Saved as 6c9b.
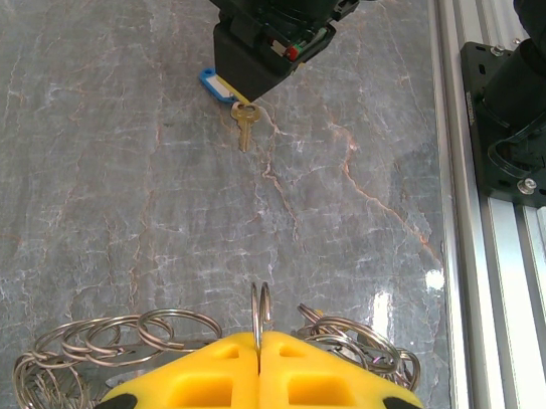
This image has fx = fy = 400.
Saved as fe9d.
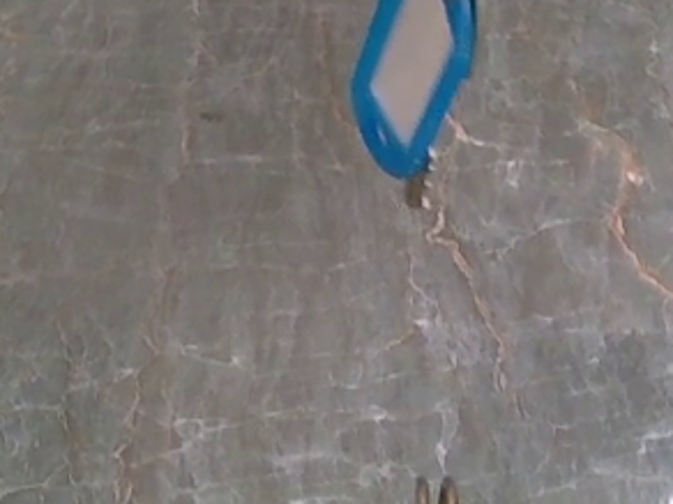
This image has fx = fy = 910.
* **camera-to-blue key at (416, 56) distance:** 13.6 cm.
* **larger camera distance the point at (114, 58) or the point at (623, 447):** The point at (114, 58).
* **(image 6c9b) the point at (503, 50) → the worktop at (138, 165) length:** 39.4 cm.
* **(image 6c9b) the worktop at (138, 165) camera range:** 29.5 cm.
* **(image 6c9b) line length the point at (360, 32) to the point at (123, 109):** 26.5 cm.
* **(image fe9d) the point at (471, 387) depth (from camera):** 27.7 cm.
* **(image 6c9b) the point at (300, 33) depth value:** 24.0 cm.
